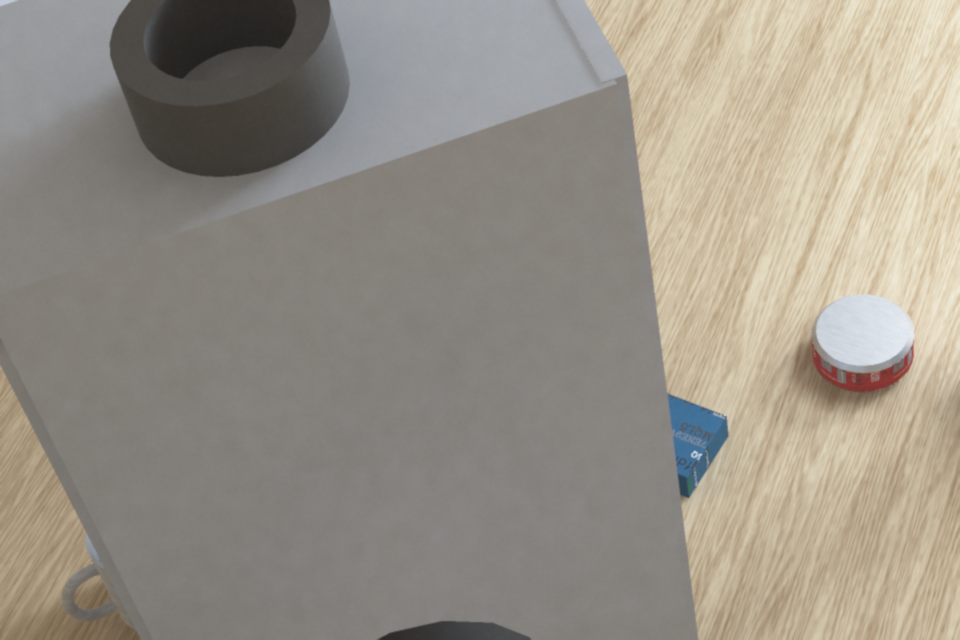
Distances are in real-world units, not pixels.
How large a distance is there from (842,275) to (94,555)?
0.688 metres

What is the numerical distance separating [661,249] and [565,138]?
0.859 m

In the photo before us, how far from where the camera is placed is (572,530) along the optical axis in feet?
4.154

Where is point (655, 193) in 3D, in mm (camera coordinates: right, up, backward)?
(163, 117, -1921)

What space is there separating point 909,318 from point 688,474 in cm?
23.9

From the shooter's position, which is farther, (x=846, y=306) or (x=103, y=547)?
(x=846, y=306)

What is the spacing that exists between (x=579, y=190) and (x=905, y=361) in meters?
0.742

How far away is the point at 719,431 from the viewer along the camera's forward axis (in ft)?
5.594

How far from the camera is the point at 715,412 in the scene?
5.614 feet

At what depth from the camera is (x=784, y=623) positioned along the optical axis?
5.273 feet

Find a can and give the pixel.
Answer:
(862, 343)

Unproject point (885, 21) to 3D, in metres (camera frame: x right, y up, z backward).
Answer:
(0.396, 0.292, -2.024)

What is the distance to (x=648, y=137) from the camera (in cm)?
196.9

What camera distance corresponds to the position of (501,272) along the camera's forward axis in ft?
3.545

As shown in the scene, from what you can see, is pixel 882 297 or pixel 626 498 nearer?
pixel 626 498

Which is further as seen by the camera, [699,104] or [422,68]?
[699,104]

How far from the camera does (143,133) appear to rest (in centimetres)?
101.7

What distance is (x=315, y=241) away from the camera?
102.1 cm
